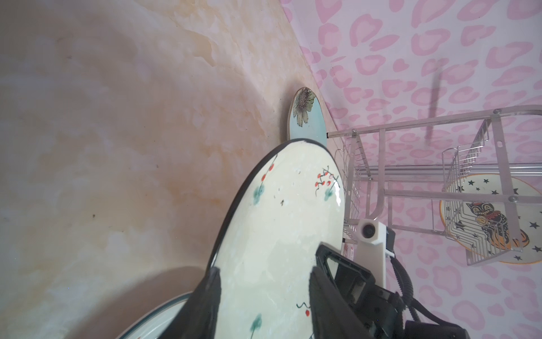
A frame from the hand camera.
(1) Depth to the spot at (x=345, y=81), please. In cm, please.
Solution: 52.9 centimeters.
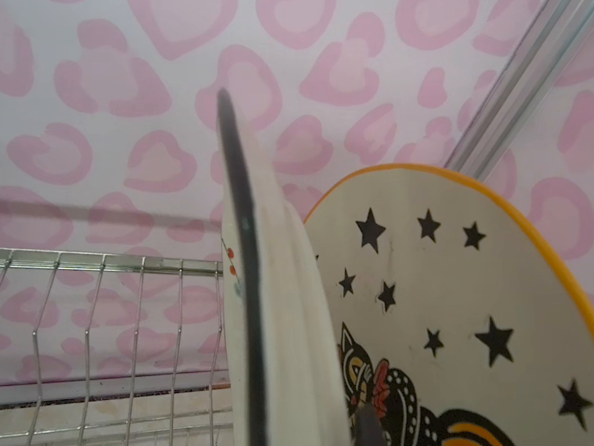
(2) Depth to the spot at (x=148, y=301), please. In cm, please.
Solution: 45.2 centimeters.
